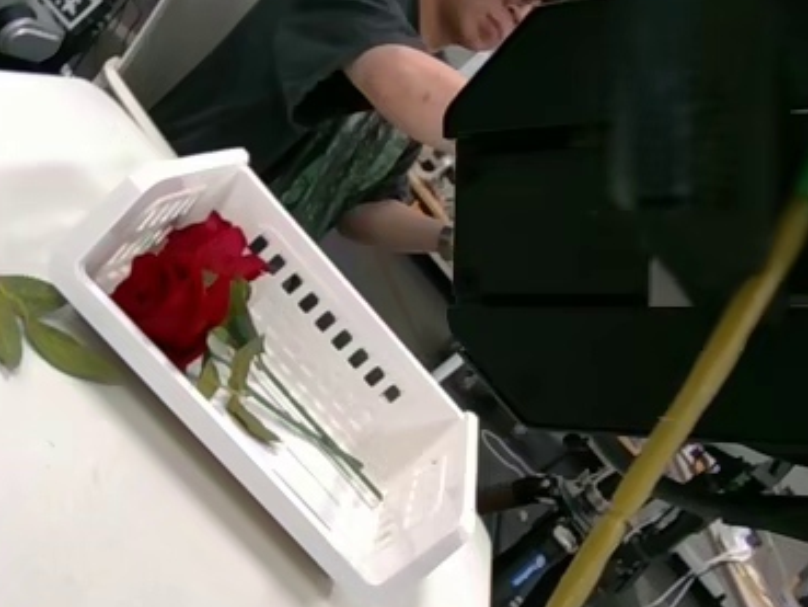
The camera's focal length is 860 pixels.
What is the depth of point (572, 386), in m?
0.132
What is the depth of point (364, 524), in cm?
76.8
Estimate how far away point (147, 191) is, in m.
0.618
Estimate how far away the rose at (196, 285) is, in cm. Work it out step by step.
True size ≈ 7.1 cm
Edge pixels: (160, 249), (227, 315)
Size in the image = √((227 - 160)² + (315 - 249)²) = 94 px
Depth = focal length · true size / size in the image = 860 · 7.1 / 94 = 65.0 cm
